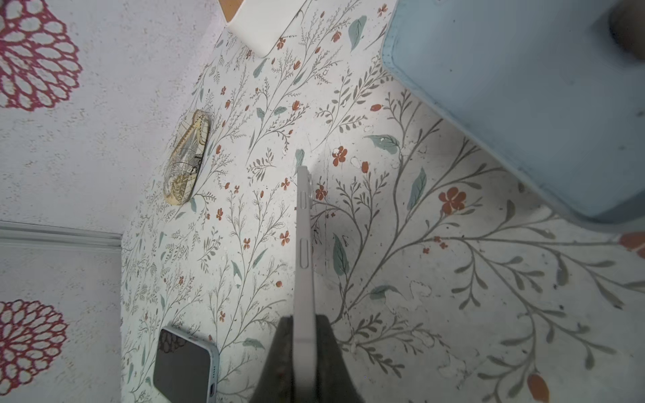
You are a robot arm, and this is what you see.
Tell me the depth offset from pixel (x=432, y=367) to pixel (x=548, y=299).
About -2.3 centimeters.
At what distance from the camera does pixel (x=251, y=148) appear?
About 30.1 centimeters.
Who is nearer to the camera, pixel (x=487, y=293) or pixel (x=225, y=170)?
Pixel (x=487, y=293).
